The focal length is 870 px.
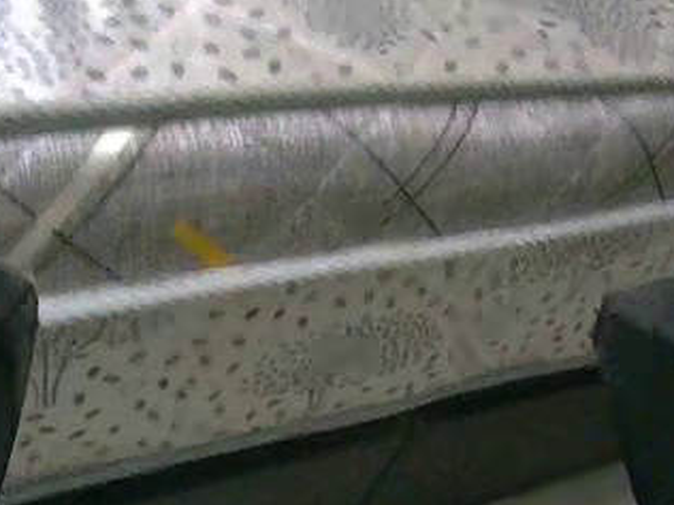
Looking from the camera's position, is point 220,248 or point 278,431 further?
point 278,431

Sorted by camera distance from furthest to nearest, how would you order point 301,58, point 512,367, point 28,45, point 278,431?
point 512,367 → point 278,431 → point 301,58 → point 28,45

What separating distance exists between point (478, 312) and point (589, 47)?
0.480 ft

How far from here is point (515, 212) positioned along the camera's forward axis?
425 mm

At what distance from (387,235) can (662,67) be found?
0.186 meters

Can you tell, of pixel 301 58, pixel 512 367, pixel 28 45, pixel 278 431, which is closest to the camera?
pixel 28 45

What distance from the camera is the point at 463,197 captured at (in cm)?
40.2

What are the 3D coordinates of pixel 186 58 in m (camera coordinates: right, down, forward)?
(-0.062, -0.080, 0.354)

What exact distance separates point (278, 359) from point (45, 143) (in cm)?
16.5

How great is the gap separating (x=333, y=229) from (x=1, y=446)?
289 mm

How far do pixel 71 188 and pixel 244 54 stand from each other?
103mm

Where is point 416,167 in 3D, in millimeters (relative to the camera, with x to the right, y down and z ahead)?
(34, -37, 382)

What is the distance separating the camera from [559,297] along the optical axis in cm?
50.3

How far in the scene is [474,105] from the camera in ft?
1.301

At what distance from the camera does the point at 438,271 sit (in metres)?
0.421

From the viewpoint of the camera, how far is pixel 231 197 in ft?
1.122

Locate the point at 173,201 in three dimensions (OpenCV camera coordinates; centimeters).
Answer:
(-6.3, -2.0, 32.9)

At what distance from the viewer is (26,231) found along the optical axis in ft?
0.992

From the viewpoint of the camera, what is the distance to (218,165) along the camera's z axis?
0.334 metres

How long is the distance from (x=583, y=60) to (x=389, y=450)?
0.901 feet

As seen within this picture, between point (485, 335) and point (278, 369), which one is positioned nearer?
point (278, 369)

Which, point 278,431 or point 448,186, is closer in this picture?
point 448,186

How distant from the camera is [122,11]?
14.40 inches
